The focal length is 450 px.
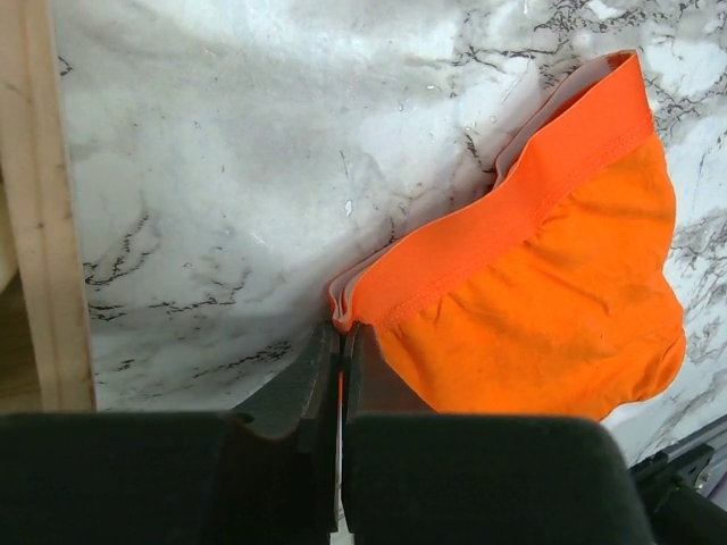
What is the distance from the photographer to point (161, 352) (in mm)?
129

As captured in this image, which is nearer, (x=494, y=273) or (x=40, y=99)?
(x=40, y=99)

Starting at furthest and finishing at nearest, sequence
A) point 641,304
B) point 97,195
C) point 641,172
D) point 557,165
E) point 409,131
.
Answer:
1. point 641,304
2. point 641,172
3. point 557,165
4. point 409,131
5. point 97,195

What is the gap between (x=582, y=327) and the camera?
222mm

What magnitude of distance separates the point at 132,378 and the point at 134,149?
64 millimetres

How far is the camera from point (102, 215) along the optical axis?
0.108 m

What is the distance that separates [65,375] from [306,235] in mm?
80

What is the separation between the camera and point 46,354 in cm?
6.8

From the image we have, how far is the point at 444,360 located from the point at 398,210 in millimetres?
70

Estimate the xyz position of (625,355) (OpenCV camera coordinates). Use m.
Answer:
(0.148, 0.045, 0.254)

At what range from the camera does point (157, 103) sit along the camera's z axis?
10.6 cm

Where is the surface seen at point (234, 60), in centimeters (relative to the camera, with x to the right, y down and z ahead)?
(-3.3, -5.5, 11.1)

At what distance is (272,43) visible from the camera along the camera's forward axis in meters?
0.114

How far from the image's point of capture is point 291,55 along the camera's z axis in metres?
0.118

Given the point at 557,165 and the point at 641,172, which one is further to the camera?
the point at 641,172

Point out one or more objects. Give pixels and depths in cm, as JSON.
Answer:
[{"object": "marble desk", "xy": [251, 170], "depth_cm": 12.3}, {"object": "orange underwear", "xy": [545, 308], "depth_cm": 20.7}]

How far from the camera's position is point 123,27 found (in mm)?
98

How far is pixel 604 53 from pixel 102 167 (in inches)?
7.42
